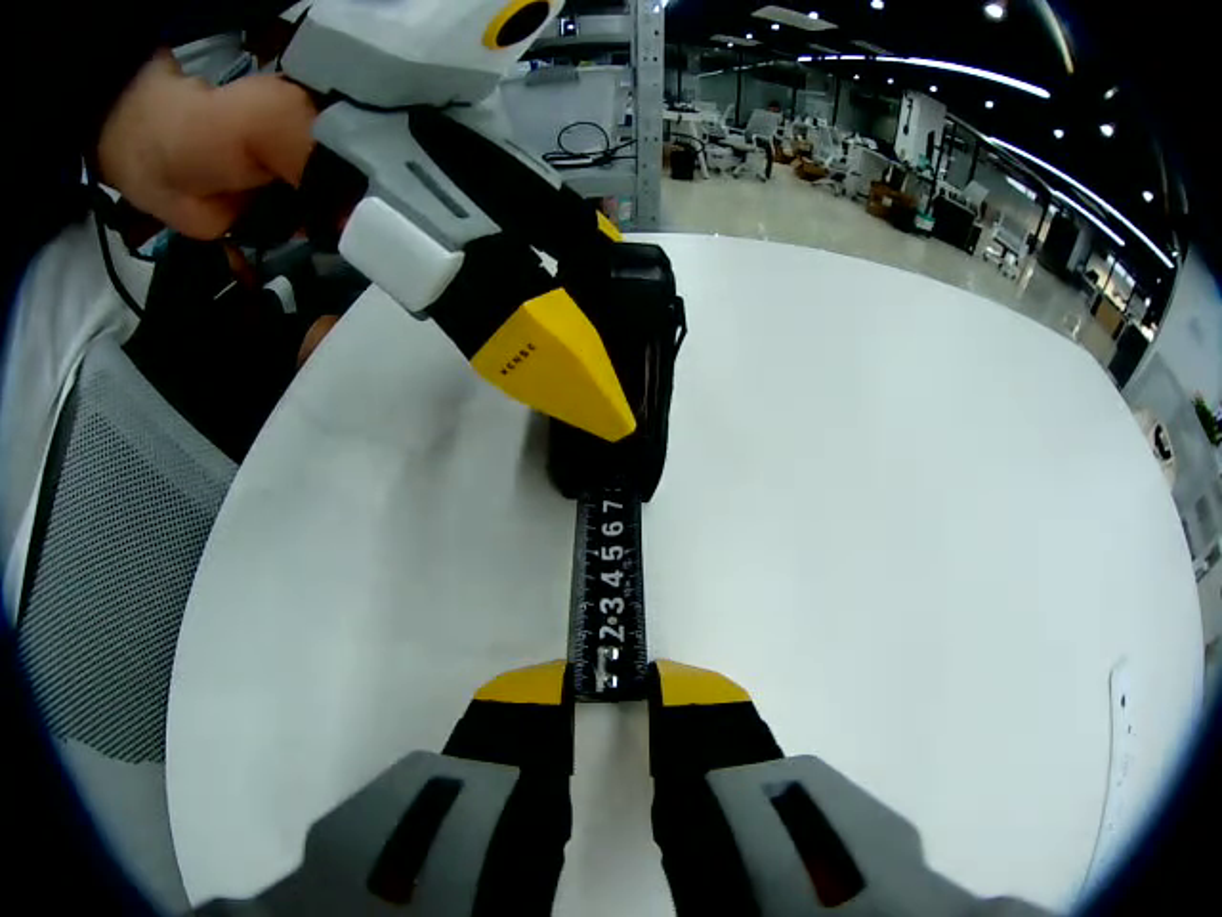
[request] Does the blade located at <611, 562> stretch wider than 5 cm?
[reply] no
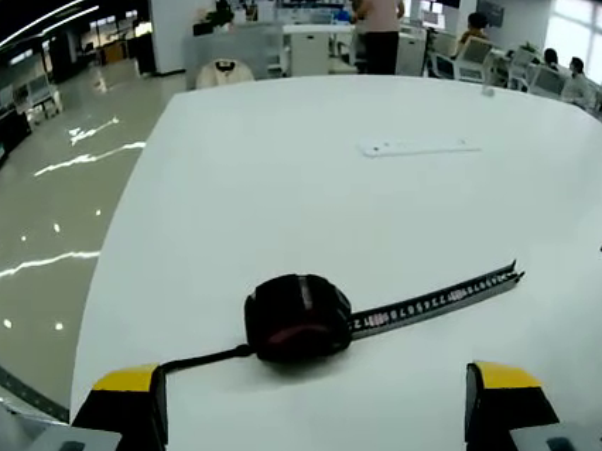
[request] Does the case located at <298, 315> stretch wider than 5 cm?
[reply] yes
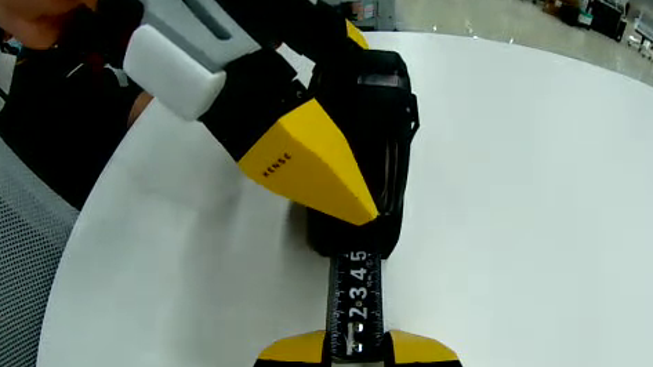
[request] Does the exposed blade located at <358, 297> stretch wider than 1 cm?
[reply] yes
